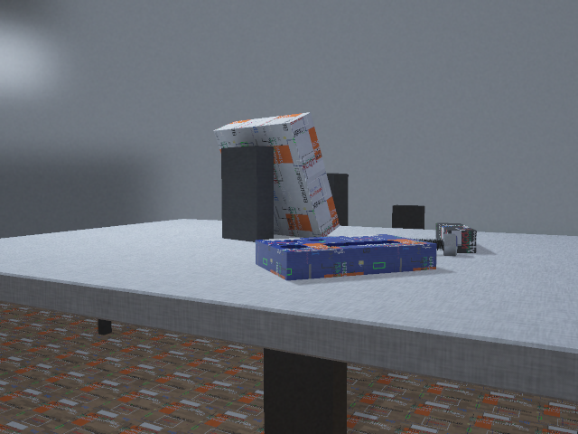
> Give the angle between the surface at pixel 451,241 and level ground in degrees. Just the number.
62
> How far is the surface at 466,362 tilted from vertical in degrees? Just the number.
0
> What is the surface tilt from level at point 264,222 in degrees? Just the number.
90
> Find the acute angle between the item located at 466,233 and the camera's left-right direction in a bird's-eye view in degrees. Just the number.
82
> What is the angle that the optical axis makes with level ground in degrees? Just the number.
4
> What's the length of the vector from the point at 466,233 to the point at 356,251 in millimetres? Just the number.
211
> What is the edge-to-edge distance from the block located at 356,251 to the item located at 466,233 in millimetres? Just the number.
85
